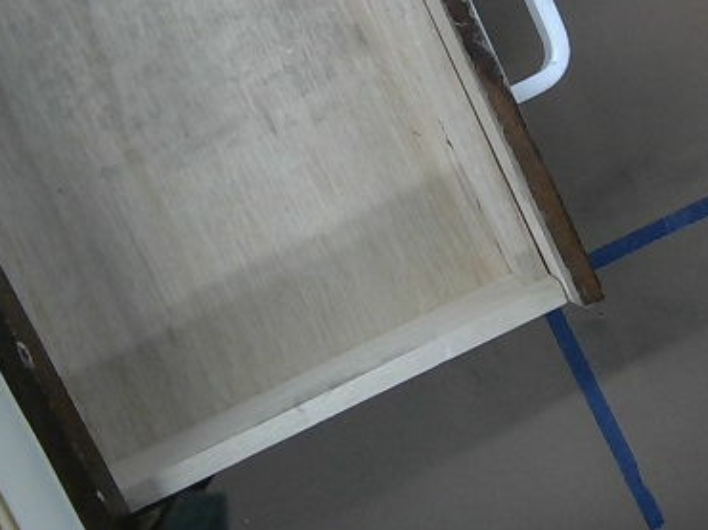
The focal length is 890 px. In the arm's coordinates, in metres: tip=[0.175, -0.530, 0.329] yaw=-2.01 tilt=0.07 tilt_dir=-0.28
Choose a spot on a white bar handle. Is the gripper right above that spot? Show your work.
White bar handle: pixel (557, 50)
Spot straight below the gripper: (468, 321)
Offset right in the picture ≈ 0.036 m
Offset up in the picture ≈ 0.102 m
Picture right, in the arm's axes = (cos(yaw), sin(yaw)) = (cos(-2.01), sin(-2.01)) = (-0.425, -0.905)
Picture up, in the arm's axes = (-sin(yaw), cos(yaw)) = (0.905, -0.425)
Move = offset right × picture right + offset up × picture up = 0.036 × (-0.425, -0.905) + 0.102 × (0.905, -0.425) = (0.077, -0.076) m
Target = tip + move = (0.175, -0.530) + (0.077, -0.076) = (0.252, -0.606) m
Length of the move = √(0.077² + (-0.076)²) = 0.108 m
Lined up (within 0.02 m)? 0.108 ≥ 0.02, so no
